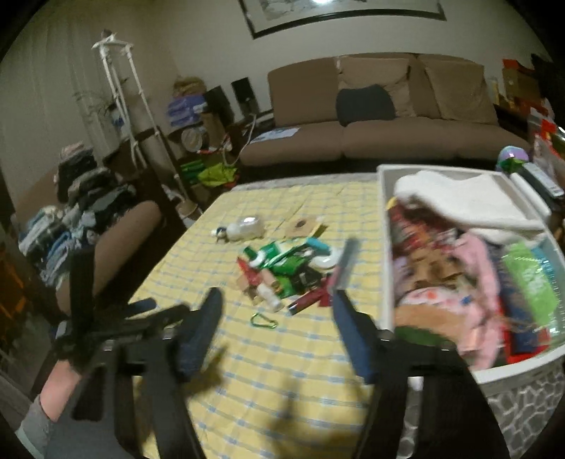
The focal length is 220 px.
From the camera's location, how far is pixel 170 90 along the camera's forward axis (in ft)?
5.18

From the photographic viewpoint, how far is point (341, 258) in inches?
13.84

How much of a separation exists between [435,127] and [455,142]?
17.6cm

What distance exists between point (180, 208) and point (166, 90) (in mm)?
1298

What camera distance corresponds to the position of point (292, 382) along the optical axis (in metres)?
0.22

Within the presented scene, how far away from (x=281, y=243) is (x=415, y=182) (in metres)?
0.27

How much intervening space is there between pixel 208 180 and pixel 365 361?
5.167ft

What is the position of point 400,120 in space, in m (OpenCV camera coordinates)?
(0.733, -0.684, 1.028)

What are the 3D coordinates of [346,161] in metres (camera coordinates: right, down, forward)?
(0.345, -0.368, 1.012)

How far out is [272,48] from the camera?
130.4 centimetres

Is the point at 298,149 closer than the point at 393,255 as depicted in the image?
No

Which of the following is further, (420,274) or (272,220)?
(272,220)

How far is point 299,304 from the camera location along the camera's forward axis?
0.31 m

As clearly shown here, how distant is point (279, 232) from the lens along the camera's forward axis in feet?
1.55

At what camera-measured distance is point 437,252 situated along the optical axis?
0.656 ft

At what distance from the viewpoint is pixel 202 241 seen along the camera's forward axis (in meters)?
0.53

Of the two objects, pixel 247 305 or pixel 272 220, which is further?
pixel 272 220
